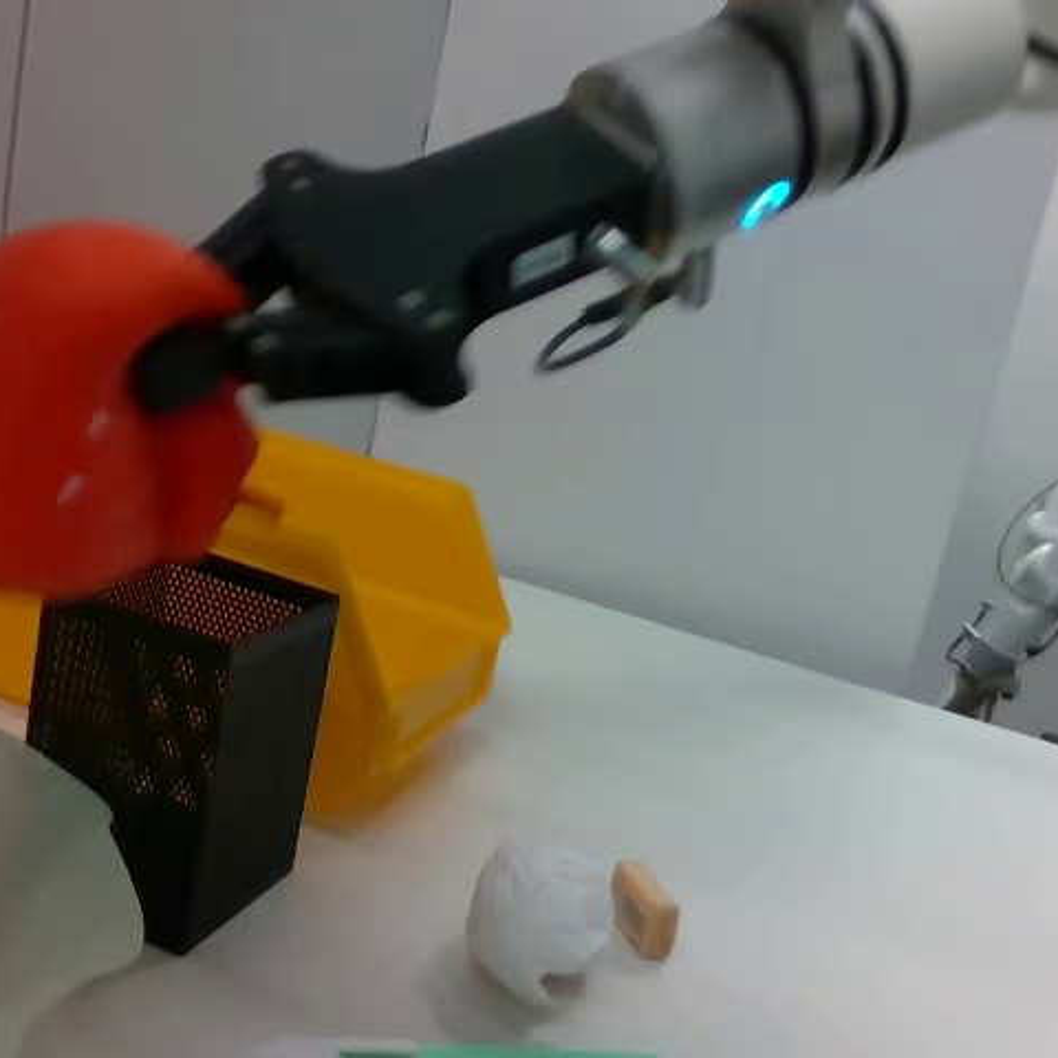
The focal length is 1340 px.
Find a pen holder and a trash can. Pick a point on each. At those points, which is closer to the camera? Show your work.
Pen holder: at (188, 730), depth ≈ 42.0 cm
Trash can: at (386, 598), depth ≈ 64.5 cm
Compare the depths: 42.0 < 64.5
Closer: pen holder
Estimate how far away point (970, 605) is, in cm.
263.1
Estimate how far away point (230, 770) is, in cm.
43.0
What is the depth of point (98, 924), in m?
0.362
